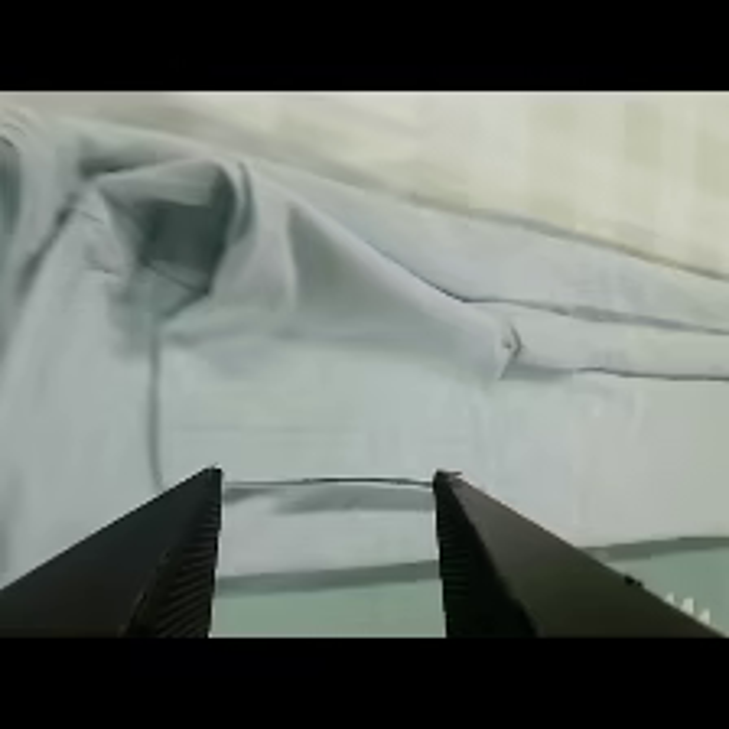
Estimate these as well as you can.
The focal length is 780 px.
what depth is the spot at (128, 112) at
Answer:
About 0.303 metres from the camera.
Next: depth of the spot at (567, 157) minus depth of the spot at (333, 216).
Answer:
It's 0.086 metres deeper.
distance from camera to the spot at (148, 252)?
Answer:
I'd estimate 0.307 metres.
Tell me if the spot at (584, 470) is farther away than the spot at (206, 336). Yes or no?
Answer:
Yes
